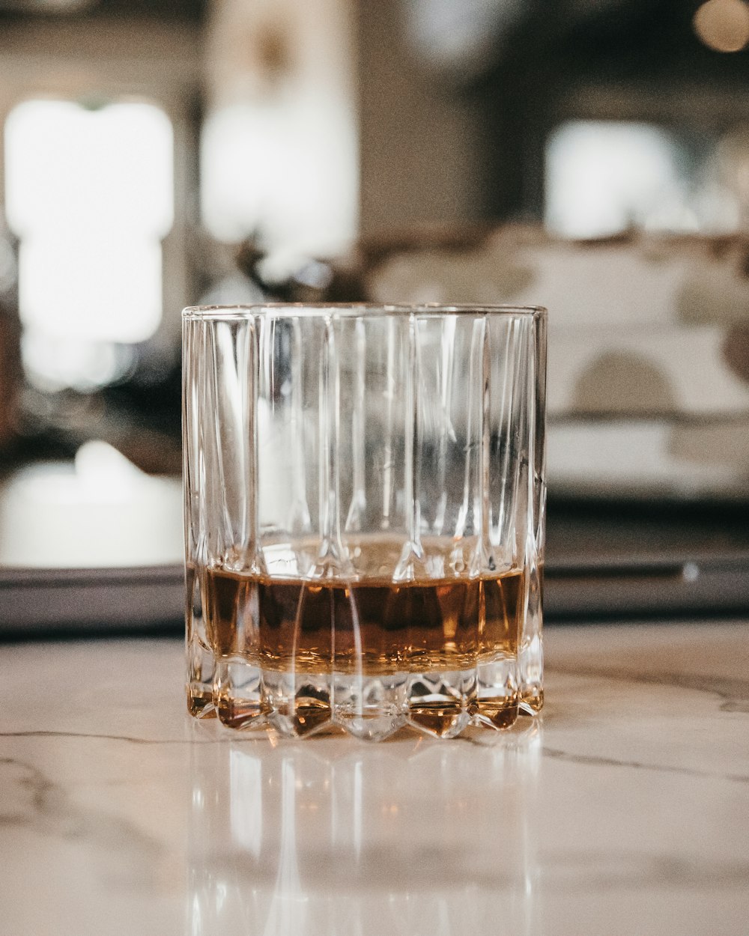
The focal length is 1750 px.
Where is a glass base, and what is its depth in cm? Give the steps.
Position in the image: (359, 699)
Endpoints: (187, 693), (541, 702)
Apparent span = √((541 − 187)² + (702 − 693)²) = 354 px
Physical span ≈ 7.6 cm
Depth = focal length × physical span ÷ apparent span = 1750 × 7.6 ÷ 354 = 37.6 cm
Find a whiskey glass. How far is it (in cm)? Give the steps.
Position in the image: (362, 517)
Endpoints: (362, 307), (366, 737)
Apparent span = √((366 − 362)² + (737 − 307)²) = 430 px
Physical span ≈ 9.6 cm
Depth = focal length × physical span ÷ apparent span = 1750 × 9.6 ÷ 430 = 39.1 cm
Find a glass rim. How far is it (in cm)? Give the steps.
Position in the image: (356, 310)
Endpoints: (182, 313), (544, 310)
Apparent span = √((544 − 182)² + (313 − 310)²) = 362 px
Physical span ≈ 7.9 cm
Depth = focal length × physical span ÷ apparent span = 1750 × 7.9 ÷ 362 = 38.2 cm
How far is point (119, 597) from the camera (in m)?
0.469
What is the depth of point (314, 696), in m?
0.377
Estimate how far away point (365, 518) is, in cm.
39.7
